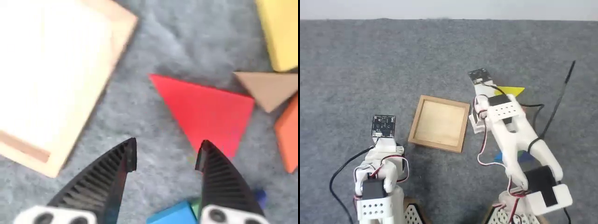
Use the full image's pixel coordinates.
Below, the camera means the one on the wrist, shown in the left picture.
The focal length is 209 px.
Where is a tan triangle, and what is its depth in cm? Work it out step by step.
Position in the image: (270, 89)
Opposite edges: (264, 109), (266, 72)
Span in the image = √((266 - 264)² + (109 - 72)²) = 37 px
Physical span ≈ 2.3 cm
Depth = focal length · physical span / span in the image = 209 · 2.3 / 37 = 13.0 cm
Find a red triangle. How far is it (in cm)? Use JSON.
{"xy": [207, 112], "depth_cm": 13.7}
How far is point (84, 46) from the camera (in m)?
0.129
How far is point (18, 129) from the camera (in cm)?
14.6
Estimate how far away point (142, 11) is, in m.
0.124
